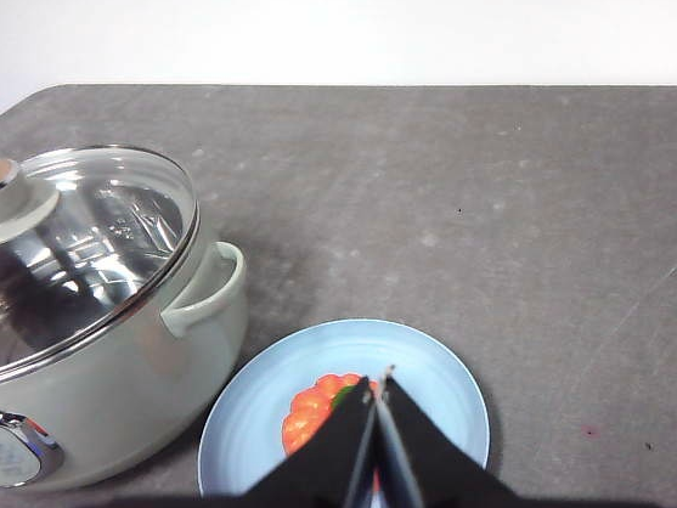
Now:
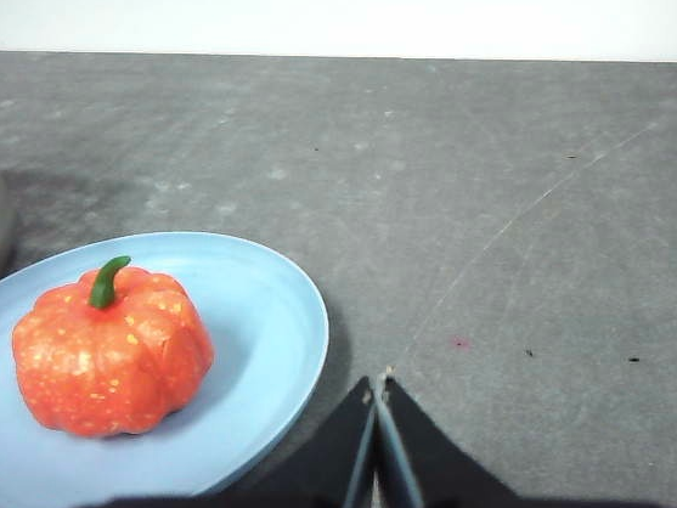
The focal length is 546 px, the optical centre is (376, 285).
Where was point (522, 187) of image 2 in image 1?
[649, 262]
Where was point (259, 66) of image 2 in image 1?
[400, 100]
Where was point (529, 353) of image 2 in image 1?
[648, 446]
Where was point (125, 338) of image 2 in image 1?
hidden
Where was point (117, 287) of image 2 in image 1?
hidden
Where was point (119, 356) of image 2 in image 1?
hidden
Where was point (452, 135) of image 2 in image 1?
[584, 193]
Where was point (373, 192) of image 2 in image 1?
[513, 263]
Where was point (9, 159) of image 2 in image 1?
[216, 220]
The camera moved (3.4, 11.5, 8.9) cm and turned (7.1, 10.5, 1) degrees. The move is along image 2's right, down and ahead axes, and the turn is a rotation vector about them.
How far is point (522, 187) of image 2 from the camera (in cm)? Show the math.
Match in image 1: (649, 262)
Lens distortion: small
Corrected for the turn = (649, 262) rotated by (-7.1, -10.5, -1) degrees = (534, 326)
Shift in y = 326 - 187 = 139 px
Pixels from centre = 326 - 285 = 41 px
Depth = (focal length * move down - pixels from centre * move ahead) / shift = (546 * 11.5 - 41 * 8.9) / 139 = (6279 - 364.9) / 139 = 5914.1 / 139 = 42.5 cm
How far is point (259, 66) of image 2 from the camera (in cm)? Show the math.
Match in image 1: (400, 100)
Lens distortion: small
Corrected for the turn = (400, 100) rotated by (-7.1, -10.5, -1) degrees = (298, 172)
Shift in y = 172 - 66 = 106 px
Pixels from centre = 172 - 285 = -113 px
Depth = (focal length * move down - pixels from centre * move ahead) / shift = (546 * 11.5 - (-113) * 8.9) / 106 = (6279 - (-1005.7)) / 106 = 7284.7 / 106 = 68.7 cm
